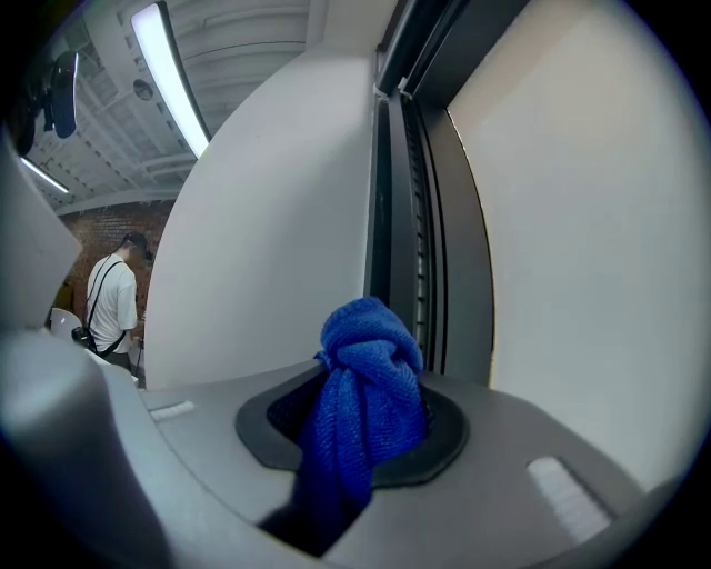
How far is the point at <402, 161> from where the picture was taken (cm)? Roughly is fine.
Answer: Depth: 13 cm.
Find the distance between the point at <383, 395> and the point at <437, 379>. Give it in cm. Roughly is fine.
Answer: 3 cm
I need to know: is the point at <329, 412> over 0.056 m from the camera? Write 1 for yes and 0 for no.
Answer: 1
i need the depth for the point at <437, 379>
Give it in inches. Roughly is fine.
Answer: I'd say 3 in.
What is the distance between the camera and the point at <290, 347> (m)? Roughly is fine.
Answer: I'd say 0.16 m.
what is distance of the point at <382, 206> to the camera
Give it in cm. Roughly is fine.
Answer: Roughly 17 cm from the viewpoint.
